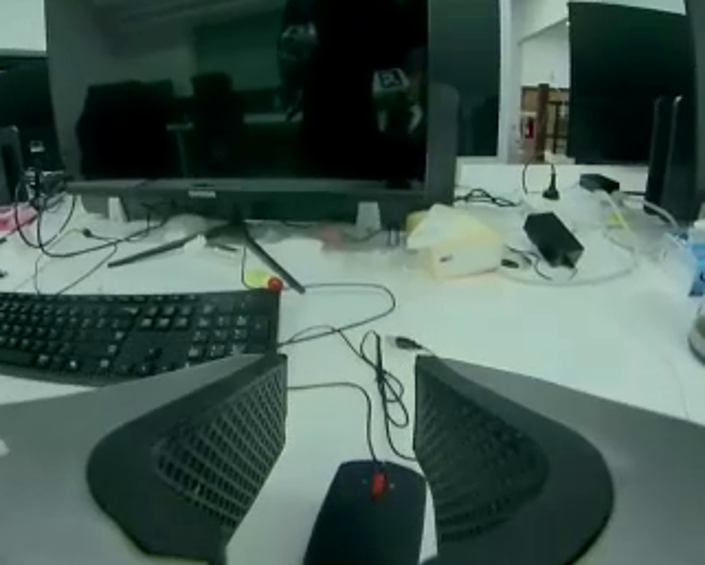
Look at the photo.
1. Depth of the keyboard near 93,328 from the viewer (centimetres)?
30.0 cm
2. Depth of the spot at 455,240 from the viewer (centimetres)?
40.3 cm
3. Depth of the monitor near 238,51 from the viewer (centimetres)?
31.5 cm
4. Depth of the white tabletop near 611,361 from the viewer (centimetres)?
27.6 cm
5. Depth of the spot at 493,34 from the viewer (centimetres)?
54.3 cm
6. Depth of the spot at 594,139 from the viewer (centimetres)?
58.7 cm
7. Nearer to camera: the spot at 449,491, or the spot at 157,97?
The spot at 449,491
